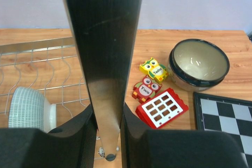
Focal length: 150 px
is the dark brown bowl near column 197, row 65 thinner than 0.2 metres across yes
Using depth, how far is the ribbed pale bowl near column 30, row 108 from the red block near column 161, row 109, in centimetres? 24.9
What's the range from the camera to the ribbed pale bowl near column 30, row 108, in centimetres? 21.8
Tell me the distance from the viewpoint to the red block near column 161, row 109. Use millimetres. 324
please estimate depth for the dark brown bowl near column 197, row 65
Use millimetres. 357
